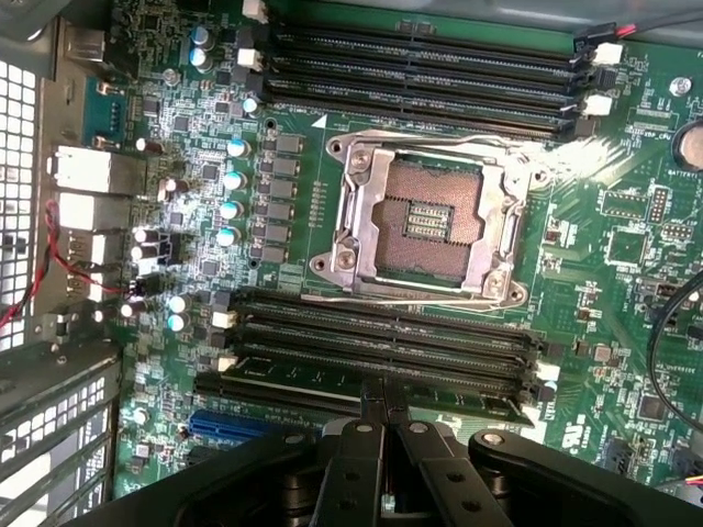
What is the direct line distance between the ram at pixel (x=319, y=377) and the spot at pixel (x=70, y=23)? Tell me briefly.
Roughly 0.184 m.
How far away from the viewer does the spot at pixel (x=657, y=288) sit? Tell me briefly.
The spot at pixel (x=657, y=288) sits about 0.186 m away.
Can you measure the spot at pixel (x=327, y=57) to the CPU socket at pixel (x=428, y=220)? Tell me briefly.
Best guess: 0.086 m.
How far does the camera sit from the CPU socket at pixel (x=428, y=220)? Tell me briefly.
Roughly 0.200 m from the viewpoint.
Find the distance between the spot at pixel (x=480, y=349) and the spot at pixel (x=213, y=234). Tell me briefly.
0.139 m or so.
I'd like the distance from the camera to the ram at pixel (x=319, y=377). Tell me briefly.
The ram at pixel (x=319, y=377) sits about 0.197 m away.
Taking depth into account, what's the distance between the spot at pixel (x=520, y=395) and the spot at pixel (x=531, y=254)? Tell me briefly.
Roughly 0.066 m.
